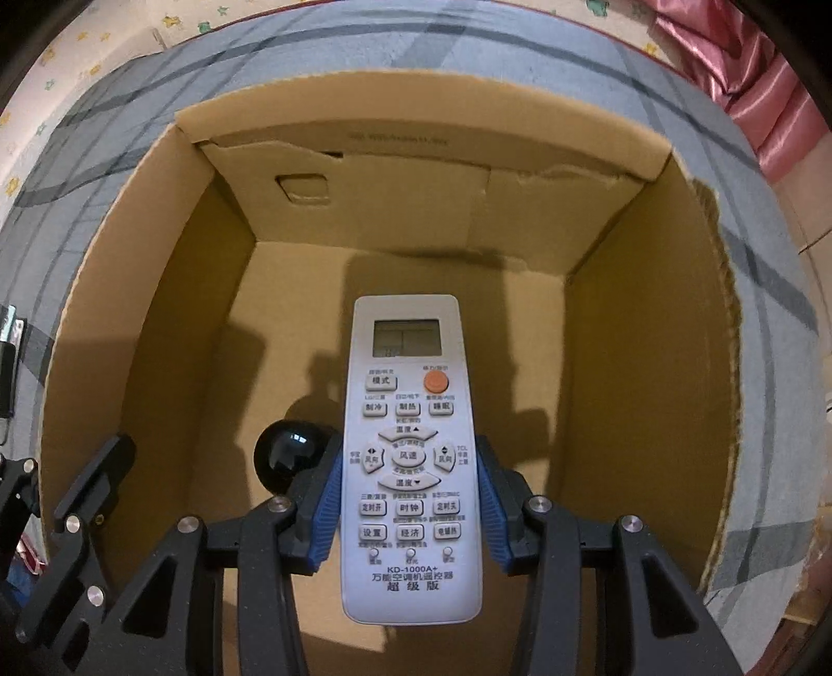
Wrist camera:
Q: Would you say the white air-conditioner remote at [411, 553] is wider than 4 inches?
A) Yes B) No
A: B)
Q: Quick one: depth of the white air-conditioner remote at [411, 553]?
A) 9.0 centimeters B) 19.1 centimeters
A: A)
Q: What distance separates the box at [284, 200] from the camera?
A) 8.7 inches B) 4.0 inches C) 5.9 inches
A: C)
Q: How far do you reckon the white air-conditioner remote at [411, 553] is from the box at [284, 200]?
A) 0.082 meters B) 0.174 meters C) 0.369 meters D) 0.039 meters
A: B)
